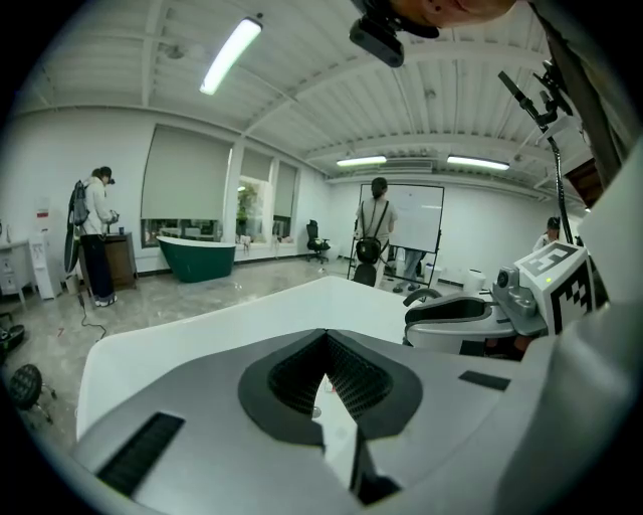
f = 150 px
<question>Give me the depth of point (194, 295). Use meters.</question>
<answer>That's 1.589 m.</answer>
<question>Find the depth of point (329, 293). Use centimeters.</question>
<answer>Approximately 118.4 cm.</answer>
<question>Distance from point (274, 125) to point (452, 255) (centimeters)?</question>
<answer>Looks like 490.1 cm.</answer>
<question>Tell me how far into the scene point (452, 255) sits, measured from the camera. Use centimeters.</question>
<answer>It's about 307.9 cm away.</answer>
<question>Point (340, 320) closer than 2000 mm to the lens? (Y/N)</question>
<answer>Y.</answer>
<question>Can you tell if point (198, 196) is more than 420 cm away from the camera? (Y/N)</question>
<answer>N.</answer>
